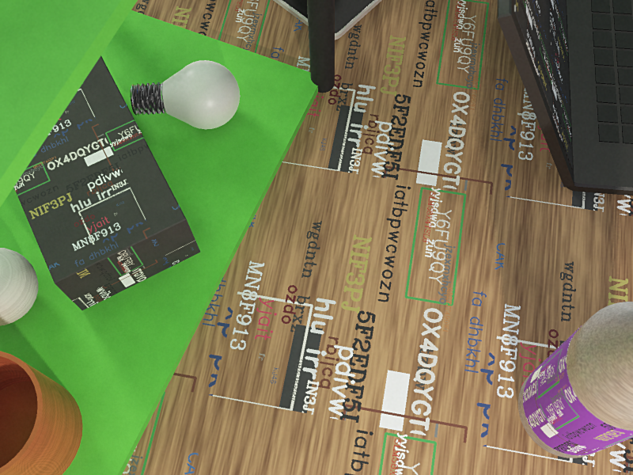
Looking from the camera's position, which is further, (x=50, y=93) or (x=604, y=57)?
(x=604, y=57)

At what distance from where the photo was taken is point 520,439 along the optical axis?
0.52m

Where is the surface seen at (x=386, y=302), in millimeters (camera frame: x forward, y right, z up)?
(564, 53, -49)

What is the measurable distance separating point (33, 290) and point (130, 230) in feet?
0.29

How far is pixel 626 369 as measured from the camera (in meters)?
0.37

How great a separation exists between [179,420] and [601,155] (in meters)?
0.39

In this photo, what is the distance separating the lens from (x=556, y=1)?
23.39 inches

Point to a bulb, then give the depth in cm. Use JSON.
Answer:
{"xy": [191, 95], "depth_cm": 57.2}

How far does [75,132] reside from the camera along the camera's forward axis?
54.7 centimetres

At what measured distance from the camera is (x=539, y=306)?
559mm

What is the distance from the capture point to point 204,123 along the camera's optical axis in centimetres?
58.7

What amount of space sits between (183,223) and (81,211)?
7.3 cm

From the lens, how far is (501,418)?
0.53m

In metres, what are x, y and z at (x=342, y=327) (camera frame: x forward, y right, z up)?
(0.556, 0.019, -0.068)

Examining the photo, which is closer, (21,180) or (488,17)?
(21,180)

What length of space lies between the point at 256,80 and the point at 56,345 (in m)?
0.27

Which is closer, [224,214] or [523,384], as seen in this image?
[523,384]

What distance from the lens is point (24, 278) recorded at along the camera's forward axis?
0.52 meters
